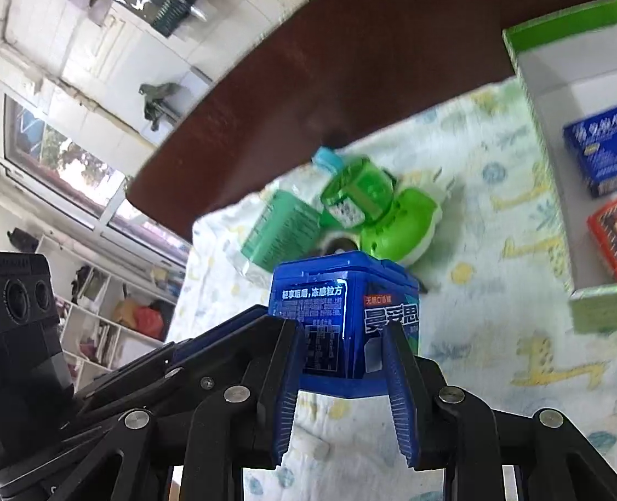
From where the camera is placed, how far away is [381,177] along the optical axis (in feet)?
0.69

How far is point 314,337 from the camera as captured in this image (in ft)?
0.40

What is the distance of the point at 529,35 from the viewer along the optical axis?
17.1 centimetres

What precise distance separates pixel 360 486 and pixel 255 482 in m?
0.12

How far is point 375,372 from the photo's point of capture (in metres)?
0.11

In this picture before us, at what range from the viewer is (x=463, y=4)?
181 millimetres

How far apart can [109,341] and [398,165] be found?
2.37 meters

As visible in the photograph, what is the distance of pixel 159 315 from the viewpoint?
2.31 meters

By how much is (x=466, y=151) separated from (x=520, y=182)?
0.207 ft

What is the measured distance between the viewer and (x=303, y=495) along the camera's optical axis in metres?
0.21

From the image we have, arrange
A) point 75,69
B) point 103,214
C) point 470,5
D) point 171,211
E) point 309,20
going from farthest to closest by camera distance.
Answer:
1. point 103,214
2. point 75,69
3. point 171,211
4. point 309,20
5. point 470,5

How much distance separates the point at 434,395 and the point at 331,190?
16.6 centimetres

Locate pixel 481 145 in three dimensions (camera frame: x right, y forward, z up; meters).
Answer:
(0.141, 0.242, 0.087)

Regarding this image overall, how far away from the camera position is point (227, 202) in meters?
0.48

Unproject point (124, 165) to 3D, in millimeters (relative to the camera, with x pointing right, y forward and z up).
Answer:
(-800, 1270, 359)

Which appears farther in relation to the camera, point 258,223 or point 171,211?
point 171,211

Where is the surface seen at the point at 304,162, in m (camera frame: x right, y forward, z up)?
(-0.005, 0.376, 0.100)

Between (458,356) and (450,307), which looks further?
(450,307)

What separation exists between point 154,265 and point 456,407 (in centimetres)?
257.1

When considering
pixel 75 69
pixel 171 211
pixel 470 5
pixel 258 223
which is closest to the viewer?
pixel 470 5

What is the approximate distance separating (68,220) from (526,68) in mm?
2519

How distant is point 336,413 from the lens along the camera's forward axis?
229 mm

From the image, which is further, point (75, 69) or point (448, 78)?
point (75, 69)
